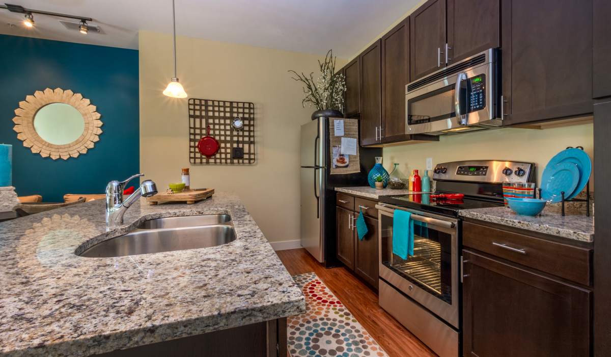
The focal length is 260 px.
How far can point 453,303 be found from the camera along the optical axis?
1.47 m

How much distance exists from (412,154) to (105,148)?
152 inches

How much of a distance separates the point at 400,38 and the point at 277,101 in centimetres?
177

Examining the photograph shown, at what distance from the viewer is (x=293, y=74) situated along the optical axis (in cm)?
366

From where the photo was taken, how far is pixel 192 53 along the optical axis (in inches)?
128

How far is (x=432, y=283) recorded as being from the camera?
5.36ft

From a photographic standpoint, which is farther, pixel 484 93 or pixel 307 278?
pixel 307 278

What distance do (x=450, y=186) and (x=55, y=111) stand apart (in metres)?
4.63

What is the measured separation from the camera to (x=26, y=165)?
10.8ft

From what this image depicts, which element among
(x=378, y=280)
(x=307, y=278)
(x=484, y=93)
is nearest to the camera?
(x=484, y=93)

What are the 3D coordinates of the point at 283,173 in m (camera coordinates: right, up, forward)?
(-0.30, 0.07, 3.63)

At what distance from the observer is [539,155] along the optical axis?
162 cm

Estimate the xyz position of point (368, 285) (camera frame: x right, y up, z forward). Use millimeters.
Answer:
(595, -1007, 2486)

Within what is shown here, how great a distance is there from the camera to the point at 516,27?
142 cm

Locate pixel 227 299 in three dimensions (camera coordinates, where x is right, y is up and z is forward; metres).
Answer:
(-0.15, -0.24, 0.52)

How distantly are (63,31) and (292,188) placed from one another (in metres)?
3.29

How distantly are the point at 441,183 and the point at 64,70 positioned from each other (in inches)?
181

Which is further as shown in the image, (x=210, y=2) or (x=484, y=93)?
(x=210, y=2)

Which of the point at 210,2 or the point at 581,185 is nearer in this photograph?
the point at 581,185

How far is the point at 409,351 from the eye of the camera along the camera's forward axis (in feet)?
5.34

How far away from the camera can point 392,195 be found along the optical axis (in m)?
2.11

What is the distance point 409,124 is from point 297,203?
6.44 feet

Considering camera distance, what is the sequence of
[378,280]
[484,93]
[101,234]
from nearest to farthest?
[101,234] → [484,93] → [378,280]
